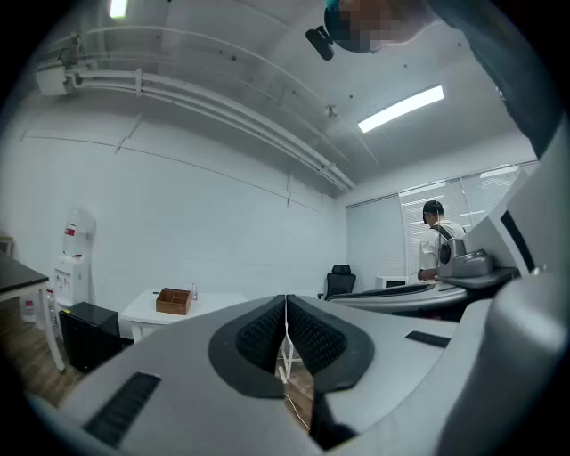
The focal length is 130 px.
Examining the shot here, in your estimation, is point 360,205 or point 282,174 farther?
point 360,205

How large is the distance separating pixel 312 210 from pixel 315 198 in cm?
31.5

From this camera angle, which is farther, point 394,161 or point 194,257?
point 394,161

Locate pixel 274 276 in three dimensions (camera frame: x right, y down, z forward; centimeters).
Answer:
(-14.7, 66.6, 180.3)

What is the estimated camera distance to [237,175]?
5.525 feet

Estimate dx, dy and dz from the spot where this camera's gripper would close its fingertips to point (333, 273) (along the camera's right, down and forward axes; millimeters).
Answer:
(874, 777, 2212)

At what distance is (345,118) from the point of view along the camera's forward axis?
174.3 cm

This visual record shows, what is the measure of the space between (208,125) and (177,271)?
1.96m

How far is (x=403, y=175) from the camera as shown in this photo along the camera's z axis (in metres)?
1.84

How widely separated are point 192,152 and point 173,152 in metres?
0.24

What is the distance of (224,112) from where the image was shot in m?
1.21

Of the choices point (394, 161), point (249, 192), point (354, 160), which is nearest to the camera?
point (249, 192)

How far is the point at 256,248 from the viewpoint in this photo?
1703 mm

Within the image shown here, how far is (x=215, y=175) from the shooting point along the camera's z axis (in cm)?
150.2

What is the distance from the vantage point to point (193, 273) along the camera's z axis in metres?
1.23

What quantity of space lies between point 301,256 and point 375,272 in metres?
1.33

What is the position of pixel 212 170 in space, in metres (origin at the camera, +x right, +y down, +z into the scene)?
(-0.910, -0.727, 1.486)

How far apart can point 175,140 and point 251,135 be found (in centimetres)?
114.3

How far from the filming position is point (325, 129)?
2252 millimetres

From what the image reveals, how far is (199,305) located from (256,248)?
97.8cm

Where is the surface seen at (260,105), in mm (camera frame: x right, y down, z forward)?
(-408, -2027, 1737)

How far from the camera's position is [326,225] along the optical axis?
8.702ft

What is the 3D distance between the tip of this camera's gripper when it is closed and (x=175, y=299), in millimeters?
964

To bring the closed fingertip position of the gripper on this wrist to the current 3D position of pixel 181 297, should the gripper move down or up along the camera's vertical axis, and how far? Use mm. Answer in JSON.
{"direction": "down", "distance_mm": 409}

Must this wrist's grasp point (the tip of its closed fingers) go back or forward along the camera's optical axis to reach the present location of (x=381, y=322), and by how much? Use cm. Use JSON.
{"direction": "back", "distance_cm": 5.3}

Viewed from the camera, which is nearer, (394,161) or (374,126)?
(374,126)

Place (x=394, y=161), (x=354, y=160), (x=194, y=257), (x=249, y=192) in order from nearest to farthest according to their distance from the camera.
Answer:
(x=194, y=257)
(x=249, y=192)
(x=394, y=161)
(x=354, y=160)
